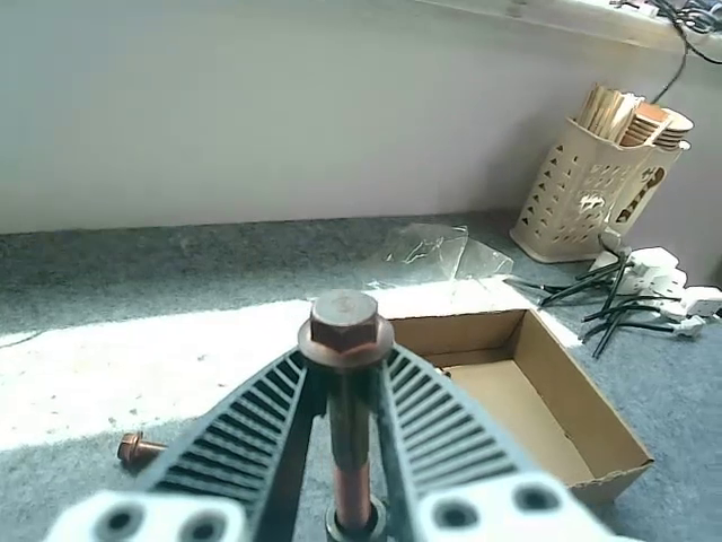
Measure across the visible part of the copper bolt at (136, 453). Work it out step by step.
Physical span ≈ 2.0 cm
Opposite edges: (128, 469), (144, 441)
Span in pixels = √((144 - 128)² + (469 - 441)²) = 32 px
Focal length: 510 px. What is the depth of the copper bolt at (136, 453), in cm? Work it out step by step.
Distance = focal length · physical span / span in pixels = 510 · 2.0 / 32 = 31.9 cm
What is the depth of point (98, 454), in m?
0.306
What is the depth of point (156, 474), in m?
0.085
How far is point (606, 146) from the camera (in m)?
0.530
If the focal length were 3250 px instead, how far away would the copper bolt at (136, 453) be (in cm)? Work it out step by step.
Distance = focal length · physical span / span in pixels = 3250 · 2.0 / 32 = 203.1 cm
